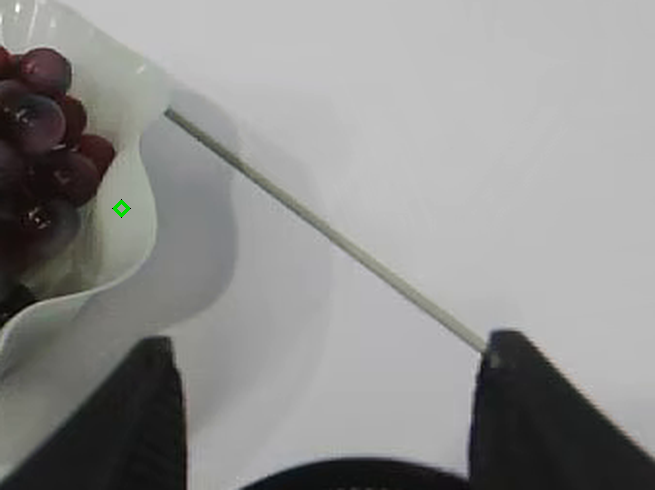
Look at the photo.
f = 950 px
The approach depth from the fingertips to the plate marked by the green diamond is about 173 mm.
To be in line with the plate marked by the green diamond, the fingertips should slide 62 mm left.
